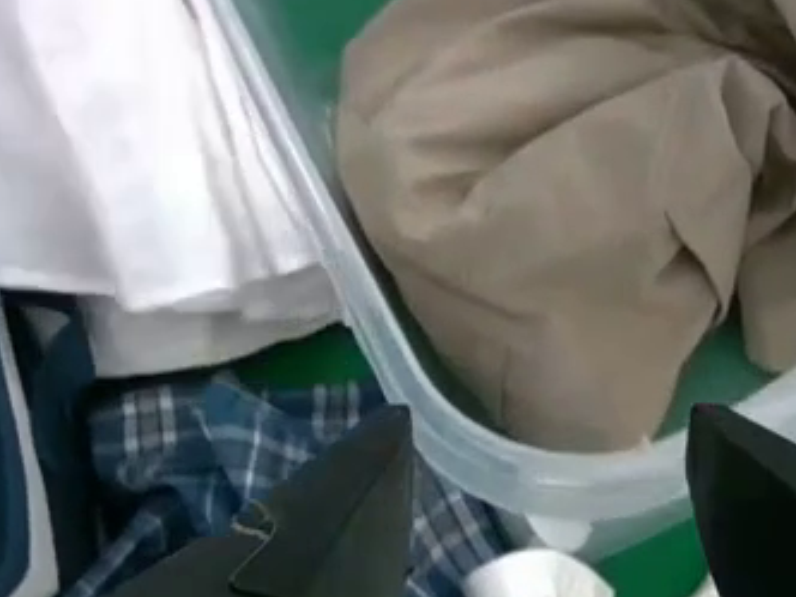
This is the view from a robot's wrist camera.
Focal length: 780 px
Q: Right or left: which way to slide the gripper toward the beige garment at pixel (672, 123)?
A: right
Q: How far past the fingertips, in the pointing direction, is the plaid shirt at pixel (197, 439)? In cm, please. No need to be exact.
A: 22 cm
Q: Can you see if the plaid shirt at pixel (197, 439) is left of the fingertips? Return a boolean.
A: true
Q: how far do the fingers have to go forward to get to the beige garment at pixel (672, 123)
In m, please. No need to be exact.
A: 0.23 m
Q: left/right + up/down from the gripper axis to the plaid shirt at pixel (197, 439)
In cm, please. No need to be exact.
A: left 15 cm / down 12 cm
